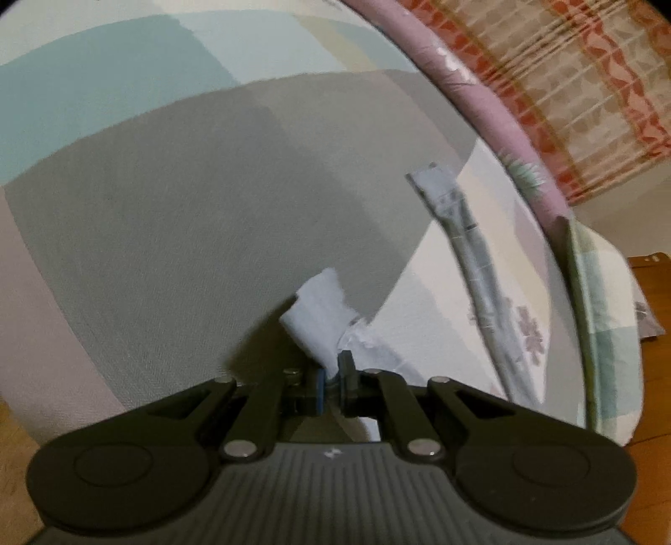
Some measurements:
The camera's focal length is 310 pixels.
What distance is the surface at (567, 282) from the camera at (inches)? 29.6 in
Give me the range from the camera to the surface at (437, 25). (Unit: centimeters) 156.3 cm
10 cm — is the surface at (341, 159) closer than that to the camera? no
